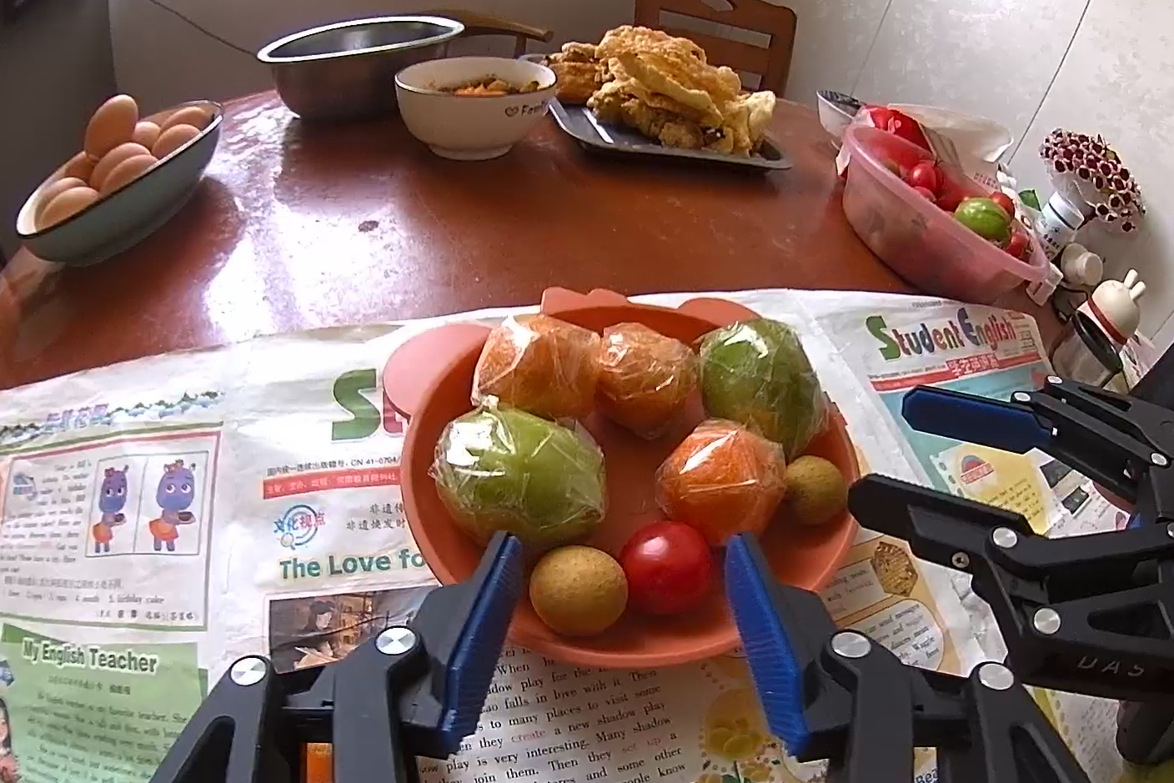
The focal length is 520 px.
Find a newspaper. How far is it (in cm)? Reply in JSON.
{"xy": [188, 531], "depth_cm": 12.9}
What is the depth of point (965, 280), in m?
0.305
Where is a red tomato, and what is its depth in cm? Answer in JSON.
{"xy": [664, 558], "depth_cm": 14.2}
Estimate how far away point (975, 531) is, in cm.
11.1
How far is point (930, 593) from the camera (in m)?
0.180
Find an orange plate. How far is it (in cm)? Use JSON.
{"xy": [428, 373], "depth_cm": 16.3}
